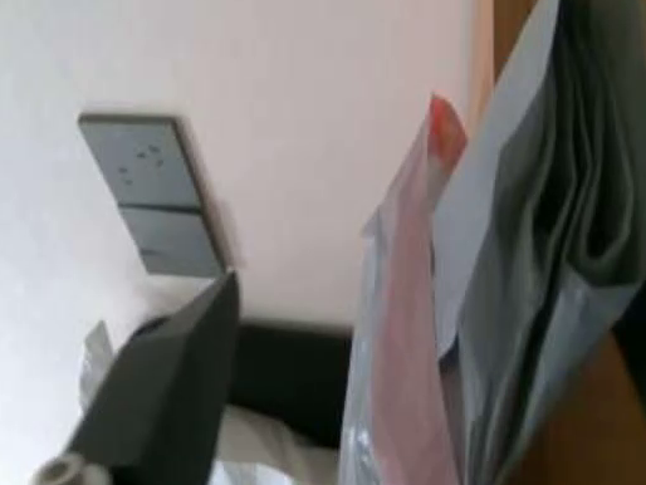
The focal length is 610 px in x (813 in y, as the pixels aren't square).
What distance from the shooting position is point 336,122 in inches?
18.09

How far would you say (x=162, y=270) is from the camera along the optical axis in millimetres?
643

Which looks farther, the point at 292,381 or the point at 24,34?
the point at 292,381

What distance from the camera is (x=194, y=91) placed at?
1.536 feet

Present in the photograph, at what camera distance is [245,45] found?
16.88 inches

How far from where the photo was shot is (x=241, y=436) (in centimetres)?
66.4

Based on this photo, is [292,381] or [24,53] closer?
[24,53]

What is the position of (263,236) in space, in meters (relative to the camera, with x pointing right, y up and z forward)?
(-0.055, 0.004, 0.580)

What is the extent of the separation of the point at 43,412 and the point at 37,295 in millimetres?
294

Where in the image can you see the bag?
(538, 265)

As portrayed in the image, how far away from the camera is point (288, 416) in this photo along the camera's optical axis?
69.0cm

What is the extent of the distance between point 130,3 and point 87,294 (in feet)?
1.197

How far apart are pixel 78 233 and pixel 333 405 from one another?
29.6 centimetres

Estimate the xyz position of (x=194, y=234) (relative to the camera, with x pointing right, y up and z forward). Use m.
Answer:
(-0.121, 0.006, 0.590)

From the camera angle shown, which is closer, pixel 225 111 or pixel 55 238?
pixel 225 111

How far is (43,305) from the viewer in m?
0.756

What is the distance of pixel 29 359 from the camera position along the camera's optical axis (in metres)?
0.868

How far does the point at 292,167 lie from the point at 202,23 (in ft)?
0.399
